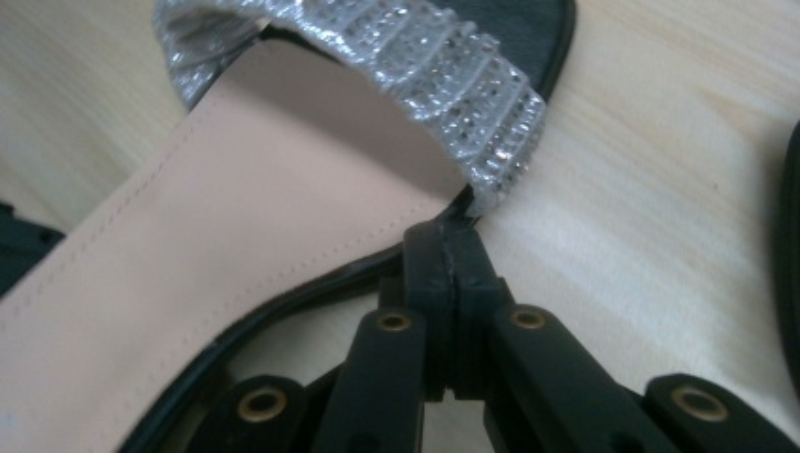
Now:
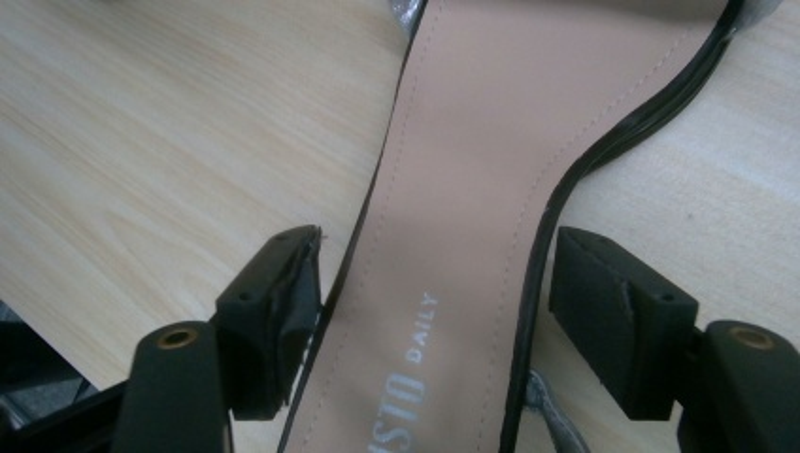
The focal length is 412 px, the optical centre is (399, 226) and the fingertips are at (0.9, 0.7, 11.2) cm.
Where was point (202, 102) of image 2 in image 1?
[35, 102]
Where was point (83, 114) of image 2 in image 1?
out of view
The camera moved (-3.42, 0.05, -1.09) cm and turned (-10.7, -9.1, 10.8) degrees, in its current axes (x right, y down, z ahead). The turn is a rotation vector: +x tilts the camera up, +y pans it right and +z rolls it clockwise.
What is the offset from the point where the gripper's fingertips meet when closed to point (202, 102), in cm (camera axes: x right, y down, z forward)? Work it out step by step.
Match in image 1: (35, 102)
Lens distortion: small
Corrected for the turn = (35, 102) rotated by (10.7, 9.1, -10.8) degrees = (100, 96)
Shift in x = 100 - 202 = -102 px
Pixels from centre = 100 - 399 = -299 px
Depth = (focal length · move right - pixels from centre · move ahead) / shift = (412 · (-3.42) - (-299) · (-1.09)) / (-102) = (-1409.04 - 325.91) / (-102) = -1734.95 / (-102) = 17.0 cm
Right of the camera = (x - centre x) · depth / focal length = (202 - 399) · 17.0 / 412 = -8.1 cm
Down from the camera = (y - centre y) · depth / focal length = (102 - 226) · 17.0 / 412 = -5.1 cm
From the fingertips = (right, down, depth) - fingertips = (-8.1, -5.1, 17.0) - (0.9, 0.7, 11.2) = (-9.0, -5.8, 5.8) cm
Would the fingertips close on that exact spot? no
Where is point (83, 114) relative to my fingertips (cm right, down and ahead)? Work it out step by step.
Match in image 1: out of view, so can't triangulate
Depth ≈ 18.0 cm
Right of the camera = (x - centre x) · depth / focal length = (83 - 399) · 18.0 / 412 = -13.8 cm
Down from the camera = (y - centre y) · depth / focal length = (114 - 226) · 18.0 / 412 = -4.9 cm
From the fingertips = (right, down, depth) - fingertips = (-13.8, -4.9, 18.0) - (0.9, 0.7, 11.2) = (-14.7, -5.6, 6.8) cm
Would the fingertips close on that exact spot? no
